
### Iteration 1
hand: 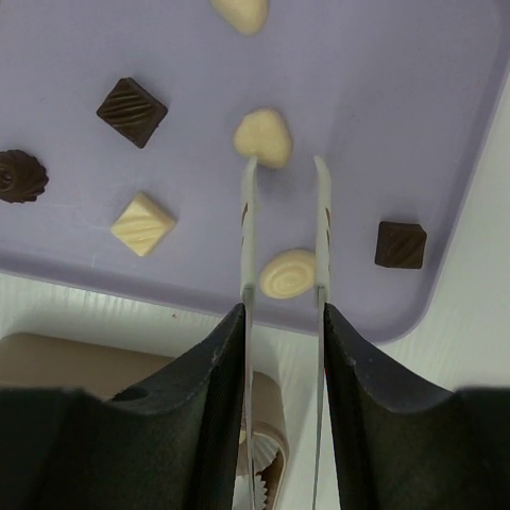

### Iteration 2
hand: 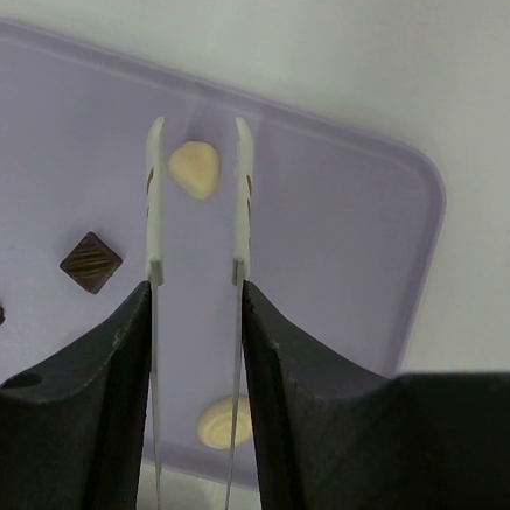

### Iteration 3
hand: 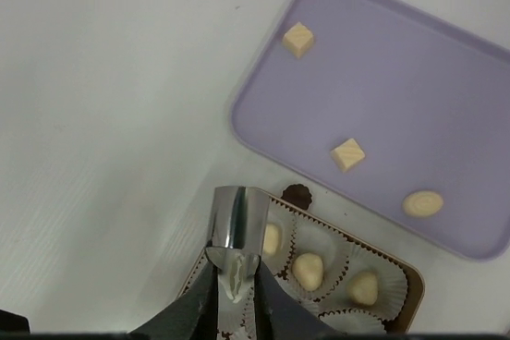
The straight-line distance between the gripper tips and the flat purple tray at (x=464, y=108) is 35.7 centimetres.
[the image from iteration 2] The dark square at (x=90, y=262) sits 12.2 centimetres from the gripper's fingertips.
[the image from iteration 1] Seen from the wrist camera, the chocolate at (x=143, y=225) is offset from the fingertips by 7.6 centimetres left.
